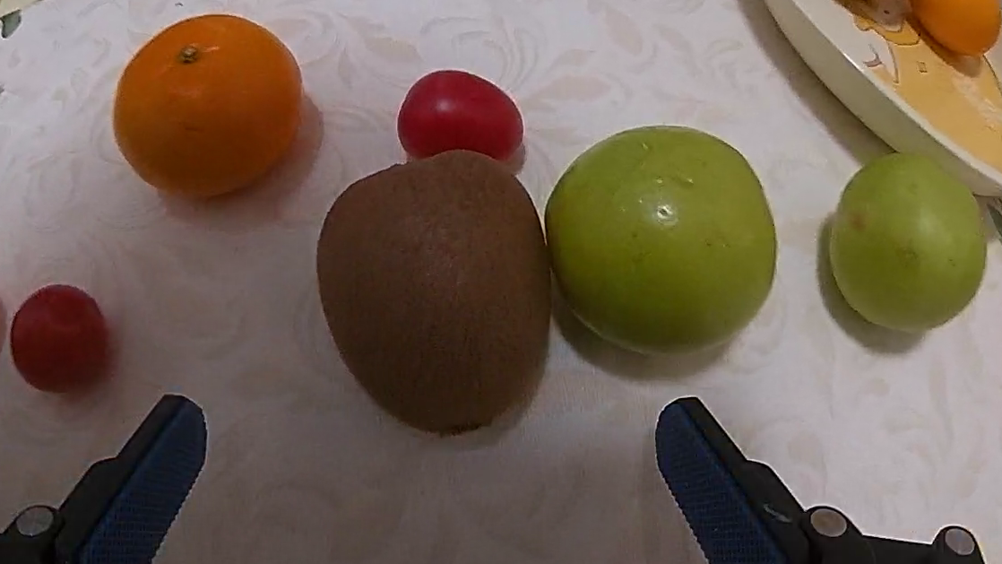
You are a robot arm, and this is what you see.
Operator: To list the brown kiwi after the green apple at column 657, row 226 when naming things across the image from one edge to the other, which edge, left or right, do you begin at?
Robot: right
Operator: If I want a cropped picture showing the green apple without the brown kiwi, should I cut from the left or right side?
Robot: left
